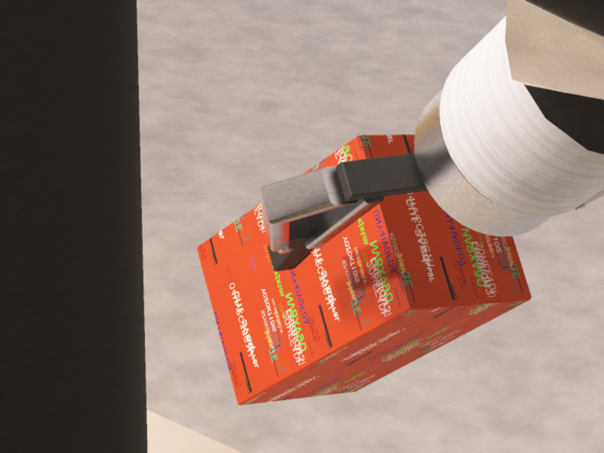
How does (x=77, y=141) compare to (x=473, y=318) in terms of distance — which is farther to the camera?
(x=473, y=318)

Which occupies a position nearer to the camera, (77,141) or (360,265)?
(77,141)

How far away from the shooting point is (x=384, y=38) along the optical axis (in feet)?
10.172

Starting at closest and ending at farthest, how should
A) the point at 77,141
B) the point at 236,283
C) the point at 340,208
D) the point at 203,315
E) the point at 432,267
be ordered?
1. the point at 77,141
2. the point at 340,208
3. the point at 432,267
4. the point at 236,283
5. the point at 203,315

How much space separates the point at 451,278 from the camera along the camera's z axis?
0.782m

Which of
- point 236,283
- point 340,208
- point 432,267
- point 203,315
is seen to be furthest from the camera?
point 203,315

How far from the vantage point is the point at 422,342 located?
0.829 m

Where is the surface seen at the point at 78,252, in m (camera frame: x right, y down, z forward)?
(-0.049, 0.006, 0.418)

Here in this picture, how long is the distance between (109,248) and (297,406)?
169.4 cm

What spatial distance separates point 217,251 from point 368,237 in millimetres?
105

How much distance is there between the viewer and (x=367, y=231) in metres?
0.781

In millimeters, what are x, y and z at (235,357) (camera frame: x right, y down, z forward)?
(-30, 58, 855)

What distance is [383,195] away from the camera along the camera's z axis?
71.2cm

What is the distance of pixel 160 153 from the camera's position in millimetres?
2665

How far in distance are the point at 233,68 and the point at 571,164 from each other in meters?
2.320

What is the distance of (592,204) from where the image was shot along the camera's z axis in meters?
2.597

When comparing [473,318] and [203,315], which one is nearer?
[473,318]

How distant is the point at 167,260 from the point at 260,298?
155.8cm

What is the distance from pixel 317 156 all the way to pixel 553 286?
451 millimetres

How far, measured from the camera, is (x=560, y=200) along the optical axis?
67.9cm

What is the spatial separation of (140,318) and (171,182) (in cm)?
214.0

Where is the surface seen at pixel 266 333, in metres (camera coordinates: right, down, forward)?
(-0.015, 0.047, 0.836)

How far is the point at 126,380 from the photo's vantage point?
45.2 cm
